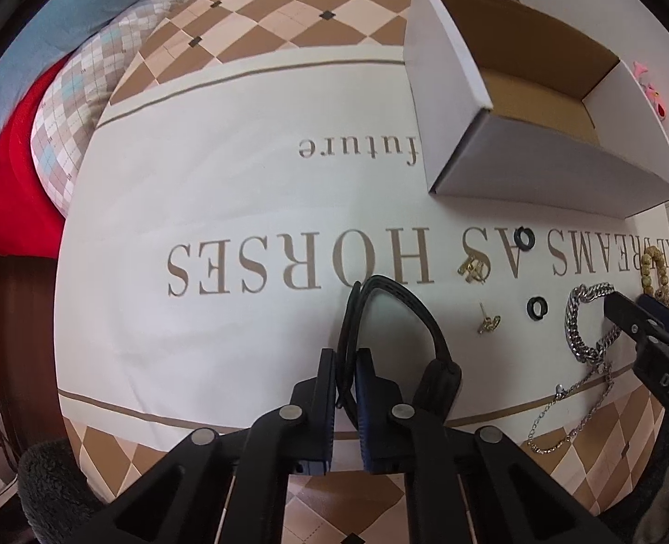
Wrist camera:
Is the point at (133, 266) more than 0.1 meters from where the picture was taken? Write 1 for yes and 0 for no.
1
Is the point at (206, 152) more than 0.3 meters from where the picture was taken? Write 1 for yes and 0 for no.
0
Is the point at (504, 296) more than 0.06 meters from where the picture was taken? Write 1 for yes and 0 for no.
1
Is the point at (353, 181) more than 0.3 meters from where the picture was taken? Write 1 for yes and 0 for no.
0
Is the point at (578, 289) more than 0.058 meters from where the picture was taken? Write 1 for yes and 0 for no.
1
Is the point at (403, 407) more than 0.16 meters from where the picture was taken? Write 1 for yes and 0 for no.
0
